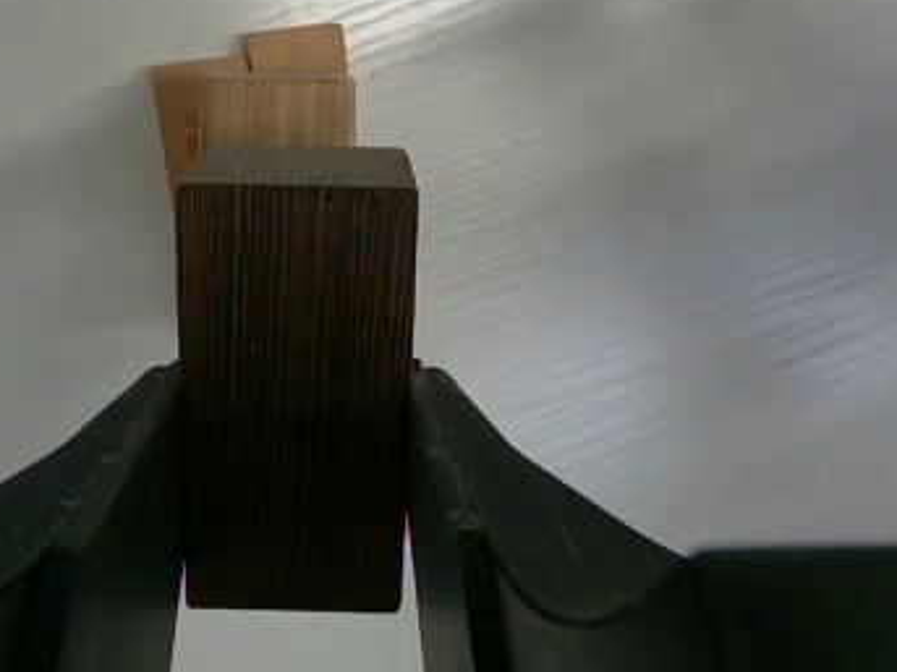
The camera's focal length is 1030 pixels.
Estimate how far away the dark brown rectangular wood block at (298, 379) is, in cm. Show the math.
Actual span ≈ 2.9 cm
Edges: (181, 379), (409, 379)
Span in the image = 409 − 181 = 228 px
Depth = focal length × actual span / span in the image = 1030 × 2.9 / 228 = 13.1 cm
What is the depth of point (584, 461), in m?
0.309
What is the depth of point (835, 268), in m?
0.304
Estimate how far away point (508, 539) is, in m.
0.081
